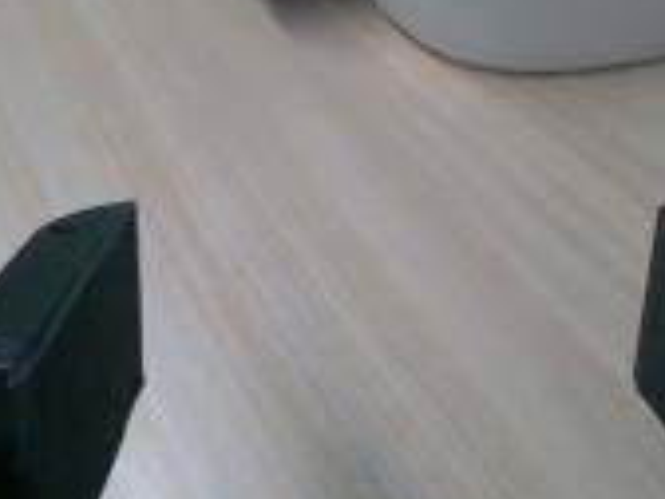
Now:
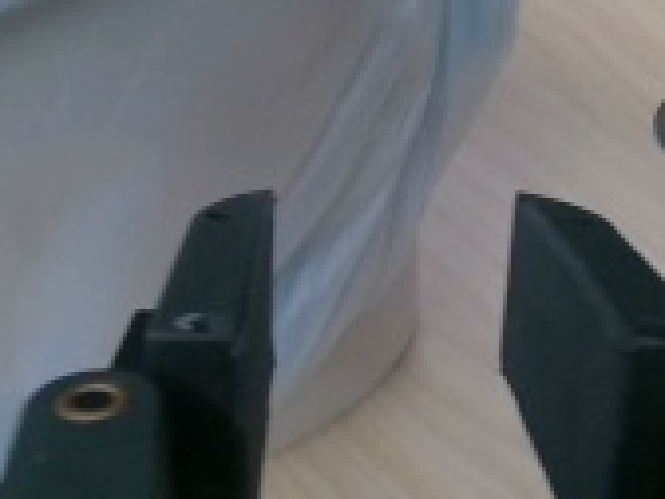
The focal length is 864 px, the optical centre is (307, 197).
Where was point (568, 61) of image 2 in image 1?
out of view
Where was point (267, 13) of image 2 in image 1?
out of view
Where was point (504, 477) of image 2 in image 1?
out of view
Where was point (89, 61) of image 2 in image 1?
out of view
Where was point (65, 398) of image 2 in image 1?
on the gripper
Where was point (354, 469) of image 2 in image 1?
out of view
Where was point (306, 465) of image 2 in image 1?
out of view
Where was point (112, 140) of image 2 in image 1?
out of view
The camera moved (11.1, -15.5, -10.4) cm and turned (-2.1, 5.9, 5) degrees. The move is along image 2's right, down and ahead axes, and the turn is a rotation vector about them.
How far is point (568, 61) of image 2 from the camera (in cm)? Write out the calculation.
Same point in image 1: out of view, so can't triangulate
Depth by eye ~ 39.8 cm
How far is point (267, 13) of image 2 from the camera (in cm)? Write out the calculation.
Same point in image 1: out of view, so can't triangulate
Depth by eye ~ 13.5 cm
